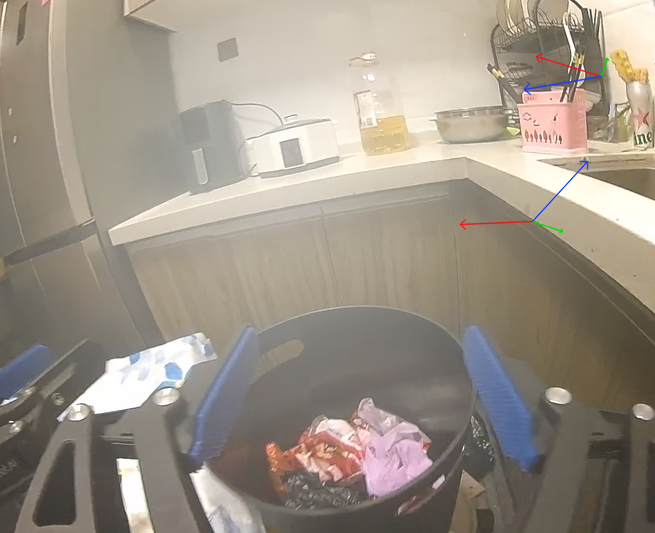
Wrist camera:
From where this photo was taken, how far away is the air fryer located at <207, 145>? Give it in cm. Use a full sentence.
The air fryer located at <207, 145> is at a depth of 101.0 cm.
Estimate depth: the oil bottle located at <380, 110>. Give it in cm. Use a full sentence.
From the viewpoint of this photo, the oil bottle located at <380, 110> is 92.7 cm away.
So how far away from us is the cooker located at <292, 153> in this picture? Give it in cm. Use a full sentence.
Measured from the camera, the cooker located at <292, 153> is 91.4 cm away.
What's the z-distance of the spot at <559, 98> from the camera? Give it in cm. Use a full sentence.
The spot at <559, 98> has a depth from the camera of 45.7 cm.
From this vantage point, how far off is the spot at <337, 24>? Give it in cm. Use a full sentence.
The range from the camera to the spot at <337, 24> is 99.9 cm.
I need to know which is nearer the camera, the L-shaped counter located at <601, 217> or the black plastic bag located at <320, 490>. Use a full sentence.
From the camera's viewpoint, the closer of the L-shaped counter located at <601, 217> and the black plastic bag located at <320, 490> is the L-shaped counter.
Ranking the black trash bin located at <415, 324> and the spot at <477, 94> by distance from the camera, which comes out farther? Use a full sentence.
When the black trash bin located at <415, 324> and the spot at <477, 94> are compared by camera distance, the farther is the spot at <477, 94>.
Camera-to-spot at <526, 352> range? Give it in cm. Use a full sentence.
The depth of the spot at <526, 352> is 48.2 cm.
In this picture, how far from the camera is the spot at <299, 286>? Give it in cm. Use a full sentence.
The camera is separated from the spot at <299, 286> by 82.2 cm.
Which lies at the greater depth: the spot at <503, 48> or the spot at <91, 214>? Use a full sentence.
When the spot at <503, 48> and the spot at <91, 214> are compared by camera distance, the farther is the spot at <503, 48>.
